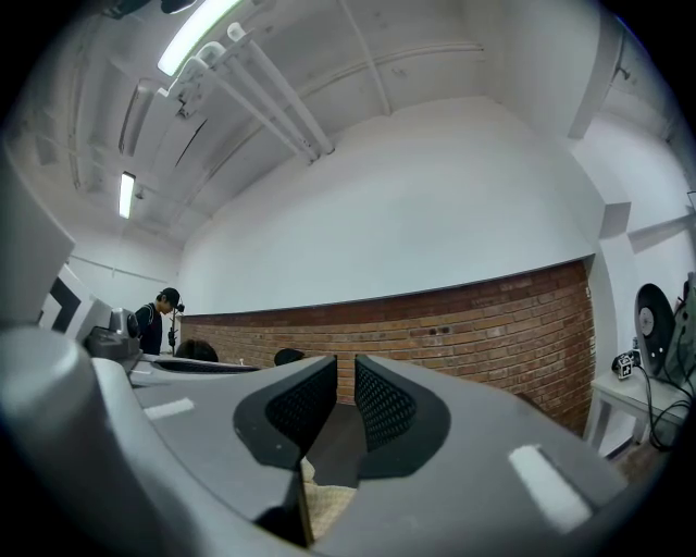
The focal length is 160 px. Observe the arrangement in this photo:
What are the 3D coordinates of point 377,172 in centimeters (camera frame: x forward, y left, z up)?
(105.4, -22.0, 74.1)

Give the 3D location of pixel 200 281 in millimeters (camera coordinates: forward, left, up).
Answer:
(2000, 2210, -80)

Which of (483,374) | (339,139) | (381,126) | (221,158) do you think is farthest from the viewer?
(221,158)

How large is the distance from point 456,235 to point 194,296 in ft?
10.914

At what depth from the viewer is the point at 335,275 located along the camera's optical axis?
1.026 metres

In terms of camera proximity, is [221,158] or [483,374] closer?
[483,374]

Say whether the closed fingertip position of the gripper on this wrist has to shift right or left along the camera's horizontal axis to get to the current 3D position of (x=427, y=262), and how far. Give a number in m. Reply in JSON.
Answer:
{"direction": "right", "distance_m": 0.430}

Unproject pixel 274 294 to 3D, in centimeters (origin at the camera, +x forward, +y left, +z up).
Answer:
(122.6, 56.9, -14.4)

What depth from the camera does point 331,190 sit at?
119.9 cm

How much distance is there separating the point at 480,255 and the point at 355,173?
3.329 feet

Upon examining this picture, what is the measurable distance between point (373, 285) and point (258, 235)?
1260mm

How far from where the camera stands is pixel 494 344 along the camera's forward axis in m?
0.683

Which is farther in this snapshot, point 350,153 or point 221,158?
point 221,158

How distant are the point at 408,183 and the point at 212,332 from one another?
2.785 metres

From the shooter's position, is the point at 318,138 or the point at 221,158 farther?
the point at 221,158

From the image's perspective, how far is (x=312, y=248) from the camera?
45.23 inches

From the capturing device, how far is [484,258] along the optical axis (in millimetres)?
688

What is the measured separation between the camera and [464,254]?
0.735 metres

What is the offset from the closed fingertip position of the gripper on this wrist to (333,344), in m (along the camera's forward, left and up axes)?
(0.974, 0.088, -0.418)

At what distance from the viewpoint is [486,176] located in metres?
0.730

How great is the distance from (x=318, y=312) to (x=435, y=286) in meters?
0.805

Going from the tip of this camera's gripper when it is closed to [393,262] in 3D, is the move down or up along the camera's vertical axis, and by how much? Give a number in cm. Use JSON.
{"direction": "up", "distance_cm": 12.6}

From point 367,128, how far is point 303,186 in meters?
0.805

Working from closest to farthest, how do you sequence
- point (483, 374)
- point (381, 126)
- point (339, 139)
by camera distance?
1. point (483, 374)
2. point (381, 126)
3. point (339, 139)

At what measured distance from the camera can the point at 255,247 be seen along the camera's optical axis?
4.820 feet

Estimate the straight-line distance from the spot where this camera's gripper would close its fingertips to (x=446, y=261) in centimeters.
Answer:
85.1

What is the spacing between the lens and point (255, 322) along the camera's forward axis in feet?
4.803
